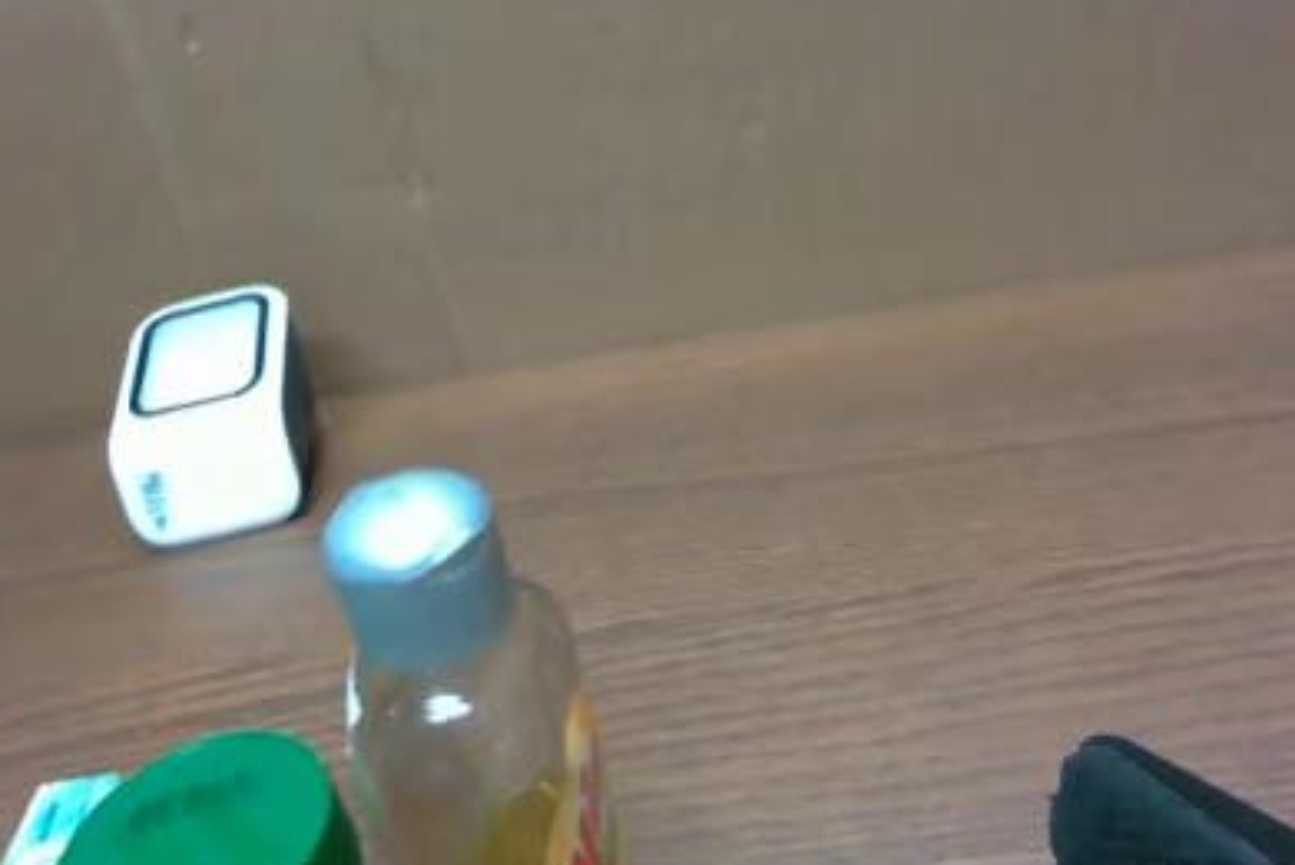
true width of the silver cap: 2.8 centimeters
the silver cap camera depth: 18.2 centimeters
